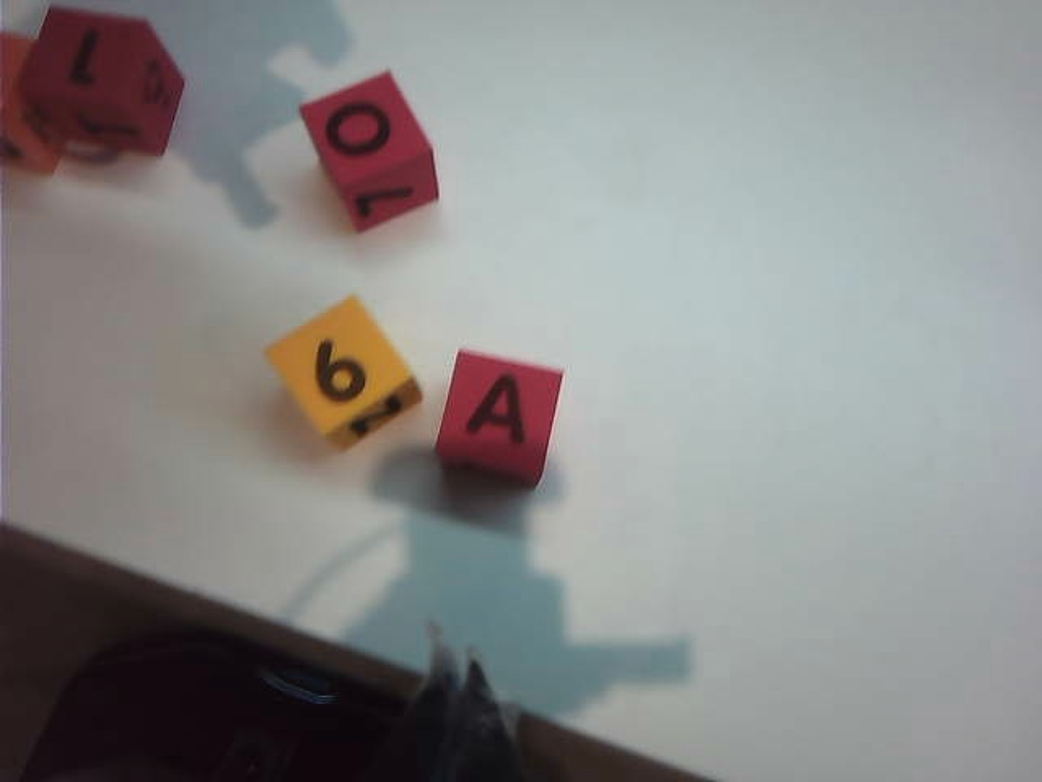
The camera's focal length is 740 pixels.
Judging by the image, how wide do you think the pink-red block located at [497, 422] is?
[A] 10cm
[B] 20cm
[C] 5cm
[C] 5cm

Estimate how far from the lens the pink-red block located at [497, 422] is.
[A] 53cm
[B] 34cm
[B] 34cm

